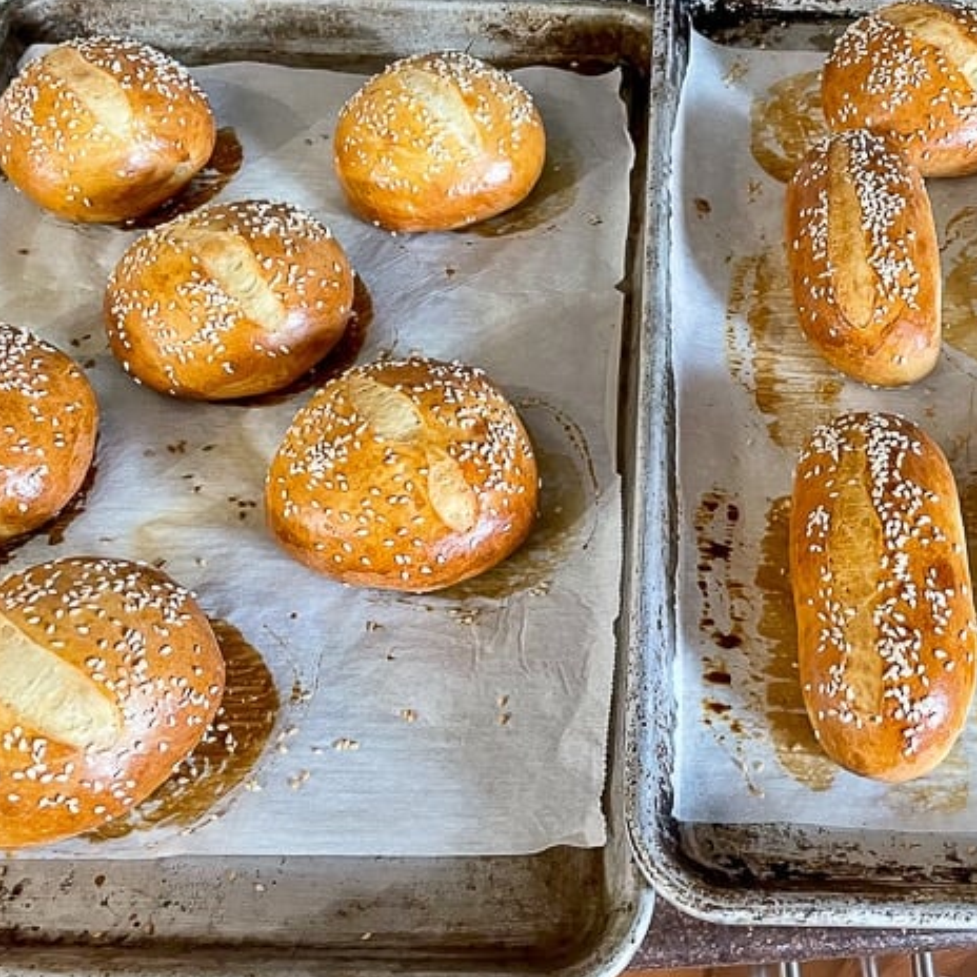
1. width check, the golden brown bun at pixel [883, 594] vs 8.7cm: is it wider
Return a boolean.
false
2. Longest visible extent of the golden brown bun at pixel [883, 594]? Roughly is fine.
The span of the golden brown bun at pixel [883, 594] along its longest direction is 14cm.
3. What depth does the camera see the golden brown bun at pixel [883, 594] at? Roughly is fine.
The camera is separated from the golden brown bun at pixel [883, 594] by 65cm.
